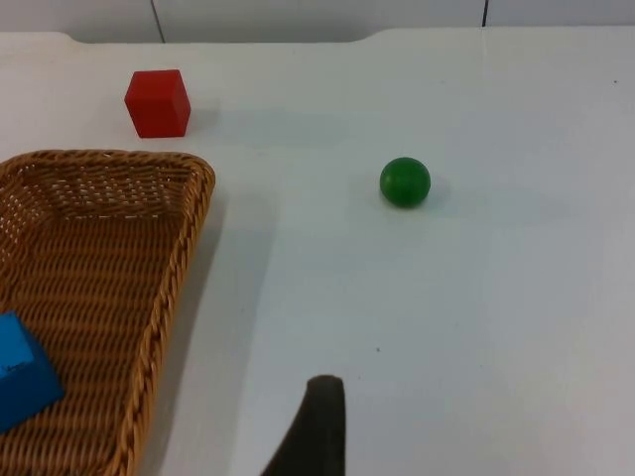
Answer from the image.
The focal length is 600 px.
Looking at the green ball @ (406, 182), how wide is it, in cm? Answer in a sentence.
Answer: To fit around the green ball @ (406, 182), the fingers should spread 4.4cm.
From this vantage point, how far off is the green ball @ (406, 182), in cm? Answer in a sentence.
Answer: Measured from the camera, the green ball @ (406, 182) is 51.4cm away.
